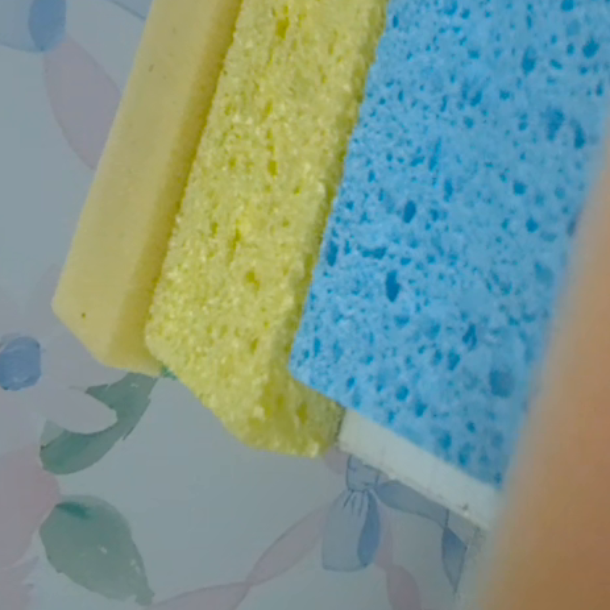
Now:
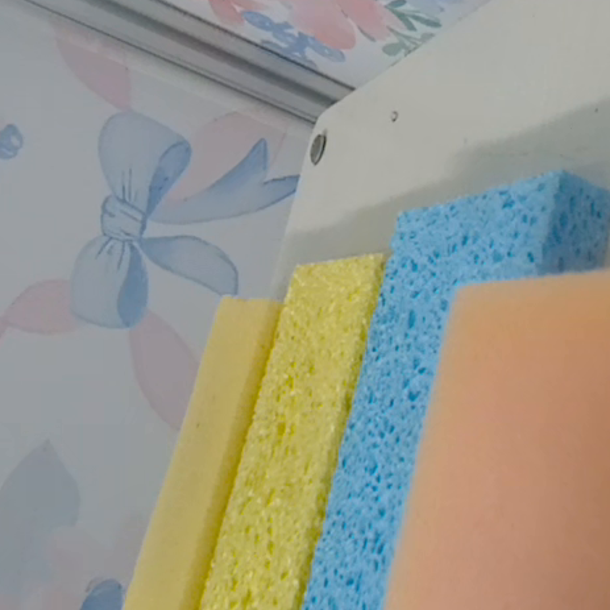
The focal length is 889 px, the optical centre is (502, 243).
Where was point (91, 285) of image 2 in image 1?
out of view
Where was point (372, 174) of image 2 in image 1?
out of view
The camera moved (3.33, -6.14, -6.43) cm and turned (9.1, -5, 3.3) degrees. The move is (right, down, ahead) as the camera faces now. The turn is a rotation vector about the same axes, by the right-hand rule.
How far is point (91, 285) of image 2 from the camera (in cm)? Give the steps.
Match in image 1: out of view, so can't triangulate
Depth ≈ 61.3 cm
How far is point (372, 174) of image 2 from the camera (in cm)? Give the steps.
Match in image 1: out of view, so can't triangulate
Depth ≈ 30.5 cm
